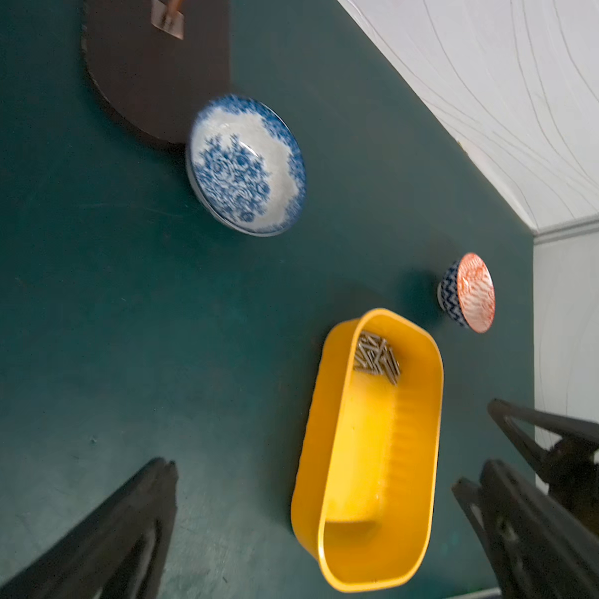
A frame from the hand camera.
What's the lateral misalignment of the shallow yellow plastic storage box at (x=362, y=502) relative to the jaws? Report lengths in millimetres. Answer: Right: 38 mm.
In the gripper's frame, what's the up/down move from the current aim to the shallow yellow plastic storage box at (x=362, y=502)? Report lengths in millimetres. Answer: Down: 292 mm.
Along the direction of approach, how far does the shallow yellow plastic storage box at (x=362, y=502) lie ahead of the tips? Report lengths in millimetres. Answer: 180 mm.
